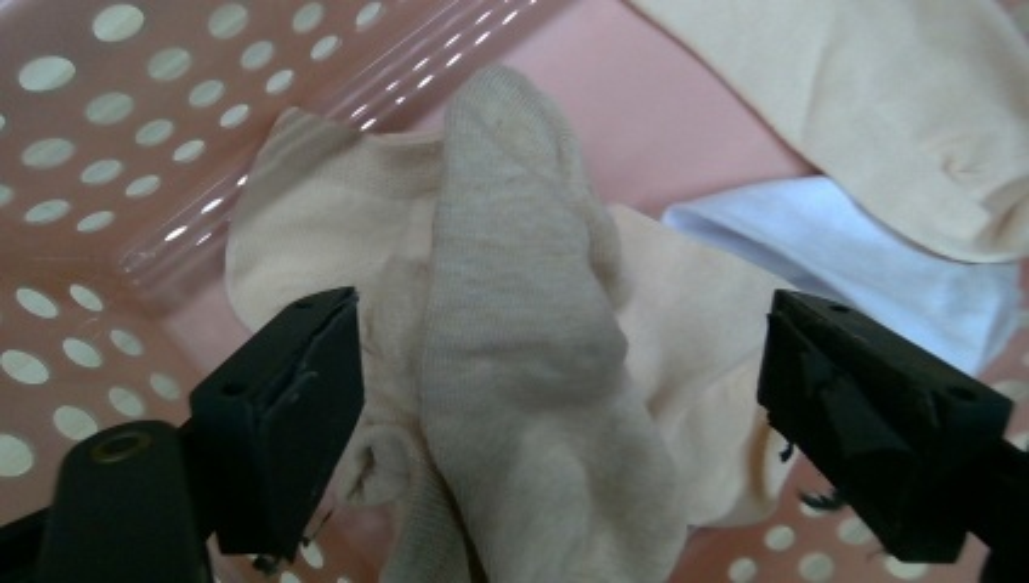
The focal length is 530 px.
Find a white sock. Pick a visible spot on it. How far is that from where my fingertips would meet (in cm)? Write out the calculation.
Where the fingertips would meet: at (562, 321), depth ~ 11.2 cm
White sock: at (848, 248), depth ~ 16.4 cm
Forward = object depth - fingertip depth = 16.4 - 11.2 = 5.2 cm
Right of the fingertips ~ 9.5 cm
Down from the fingertips ~ -2.0 cm
Distance = sqrt(forward**2 + right**2 + down**2) = sqrt(5.2**2 + 9.5**2 + (-2.0)**2) = 11.0 cm
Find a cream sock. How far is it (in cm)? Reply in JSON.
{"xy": [304, 231], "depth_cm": 15.5}
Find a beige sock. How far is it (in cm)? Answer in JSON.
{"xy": [522, 353], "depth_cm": 10.9}
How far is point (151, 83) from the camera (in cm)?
11.0
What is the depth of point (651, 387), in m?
0.152
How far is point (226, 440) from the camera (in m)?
0.063
